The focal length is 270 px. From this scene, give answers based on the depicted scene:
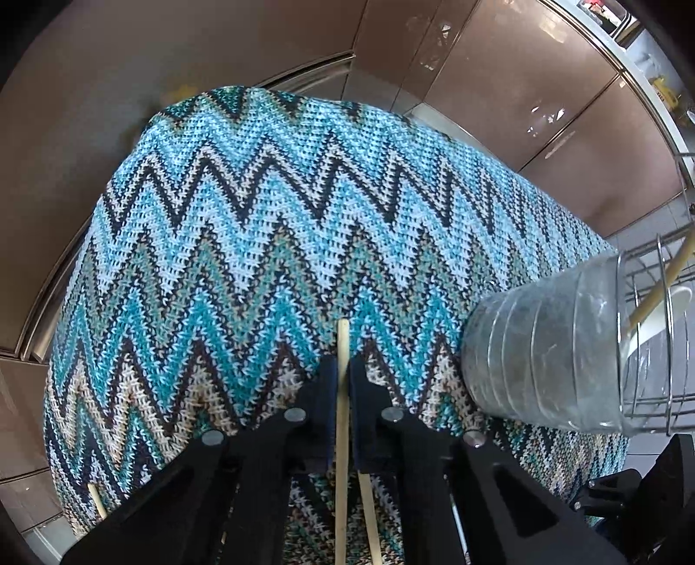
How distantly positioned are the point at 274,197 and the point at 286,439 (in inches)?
4.23

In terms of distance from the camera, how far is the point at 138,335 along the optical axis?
3.67 inches

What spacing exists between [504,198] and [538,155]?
2.669ft

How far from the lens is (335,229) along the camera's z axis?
12.6 centimetres

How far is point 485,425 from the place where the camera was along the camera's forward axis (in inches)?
4.72

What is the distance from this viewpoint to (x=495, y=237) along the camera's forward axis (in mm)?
150

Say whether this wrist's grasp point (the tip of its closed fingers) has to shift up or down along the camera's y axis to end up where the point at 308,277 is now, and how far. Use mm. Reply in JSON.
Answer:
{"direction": "up", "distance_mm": 41}

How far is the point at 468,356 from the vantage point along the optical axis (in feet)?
0.397

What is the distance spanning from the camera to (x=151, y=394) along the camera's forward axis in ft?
0.289

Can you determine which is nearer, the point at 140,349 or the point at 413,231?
the point at 140,349

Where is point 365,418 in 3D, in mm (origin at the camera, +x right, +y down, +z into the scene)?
(7, 41, 79)

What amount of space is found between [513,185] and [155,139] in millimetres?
260

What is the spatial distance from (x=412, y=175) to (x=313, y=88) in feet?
0.854

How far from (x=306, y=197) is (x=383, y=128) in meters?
0.075

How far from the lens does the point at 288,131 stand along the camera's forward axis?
13.2 cm

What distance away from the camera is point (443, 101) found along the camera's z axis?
708 millimetres

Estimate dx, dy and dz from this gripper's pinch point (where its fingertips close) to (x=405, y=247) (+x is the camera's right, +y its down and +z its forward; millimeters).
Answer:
(32, -58, 2)

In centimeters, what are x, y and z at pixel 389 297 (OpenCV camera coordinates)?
(2.1, 0.2, 12.4)

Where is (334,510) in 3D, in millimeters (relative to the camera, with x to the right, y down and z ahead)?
(-4, 99, 91)

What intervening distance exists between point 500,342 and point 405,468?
7.5 centimetres

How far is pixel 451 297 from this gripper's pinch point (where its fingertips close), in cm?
6.5

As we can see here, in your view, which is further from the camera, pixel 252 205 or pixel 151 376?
pixel 252 205

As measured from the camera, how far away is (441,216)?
0.143 metres

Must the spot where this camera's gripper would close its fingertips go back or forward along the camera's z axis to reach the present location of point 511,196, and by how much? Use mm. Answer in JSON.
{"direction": "forward", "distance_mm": 35}

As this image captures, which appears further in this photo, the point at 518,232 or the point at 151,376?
the point at 518,232
